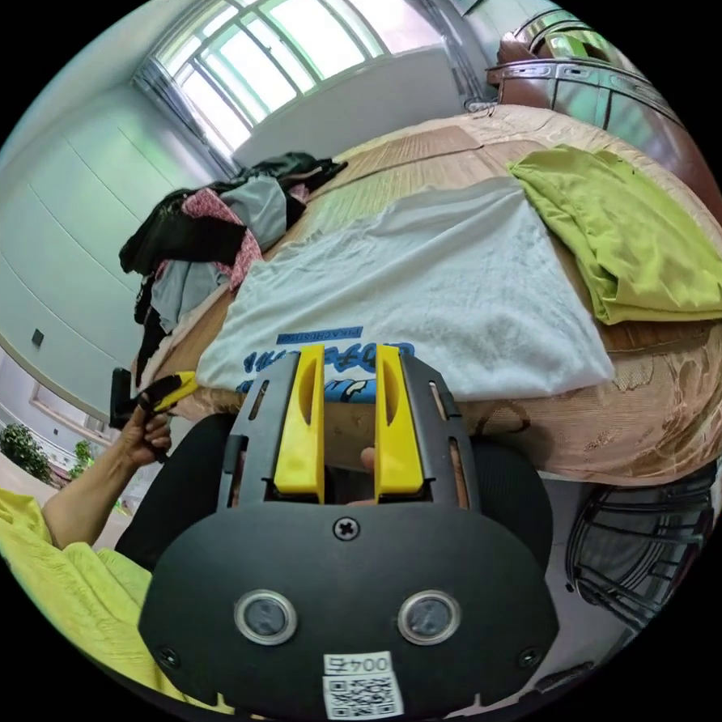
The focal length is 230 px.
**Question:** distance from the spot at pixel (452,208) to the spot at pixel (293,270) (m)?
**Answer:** About 0.336 m.

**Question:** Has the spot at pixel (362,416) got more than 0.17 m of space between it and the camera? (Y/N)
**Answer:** Y.

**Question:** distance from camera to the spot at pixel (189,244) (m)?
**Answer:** About 0.588 m.

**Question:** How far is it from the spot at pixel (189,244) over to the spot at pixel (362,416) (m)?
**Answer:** About 0.836 m.

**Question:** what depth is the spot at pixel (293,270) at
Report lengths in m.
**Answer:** About 0.448 m.

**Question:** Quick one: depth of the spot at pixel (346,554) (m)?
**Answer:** About 0.040 m.

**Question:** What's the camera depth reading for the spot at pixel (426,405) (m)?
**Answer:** About 0.084 m.

